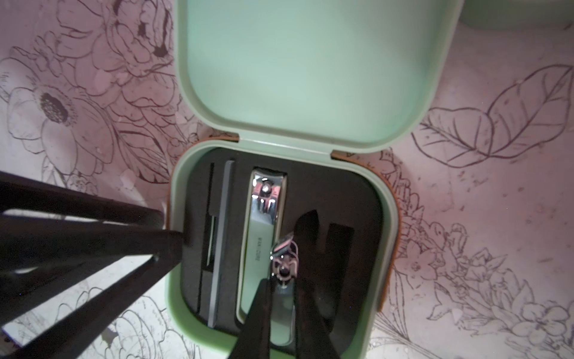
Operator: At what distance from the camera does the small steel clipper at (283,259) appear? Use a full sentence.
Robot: From the lens, the small steel clipper at (283,259) is about 0.09 metres away.
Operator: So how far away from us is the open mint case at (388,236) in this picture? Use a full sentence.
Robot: Along the camera's viewing axis, the open mint case at (388,236) is 0.09 metres out.
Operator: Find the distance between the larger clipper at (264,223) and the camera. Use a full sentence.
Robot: The range from the camera to the larger clipper at (264,223) is 0.10 metres.
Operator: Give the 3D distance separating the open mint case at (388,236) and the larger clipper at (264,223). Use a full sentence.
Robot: From the open mint case at (388,236) to the larger clipper at (264,223) it is 0.06 metres.
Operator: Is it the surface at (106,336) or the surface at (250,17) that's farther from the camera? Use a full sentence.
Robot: Depth comparison of the surface at (106,336) and the surface at (250,17): the farther is the surface at (106,336).
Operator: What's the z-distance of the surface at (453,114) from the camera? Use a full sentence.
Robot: In camera coordinates, the surface at (453,114) has a depth of 0.09 metres.
